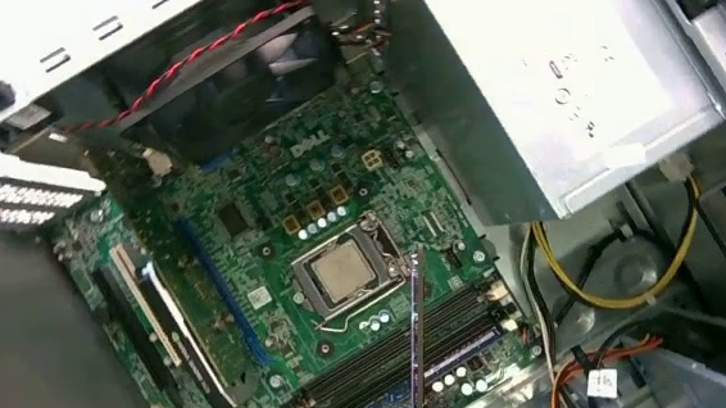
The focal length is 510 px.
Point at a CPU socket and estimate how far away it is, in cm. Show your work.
Location: (350, 270)
Edges: (304, 294), (392, 242)
Size in the image = √((392 - 304)² + (294 - 242)²) = 102 px
Actual size ≈ 6.7 cm
Depth = focal length · actual size / size in the image = 510 · 6.7 / 102 = 33.5 cm
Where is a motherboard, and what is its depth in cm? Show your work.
Location: (241, 277)
Edges: (117, 351), (455, 196)
Size in the image = √((455 - 117)² + (351 - 196)²) = 372 px
Actual size ≈ 24.5 cm
Depth = focal length · actual size / size in the image = 510 · 24.5 / 372 = 33.6 cm
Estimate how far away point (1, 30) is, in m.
0.337
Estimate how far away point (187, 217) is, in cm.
33.6
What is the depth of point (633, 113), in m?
0.198
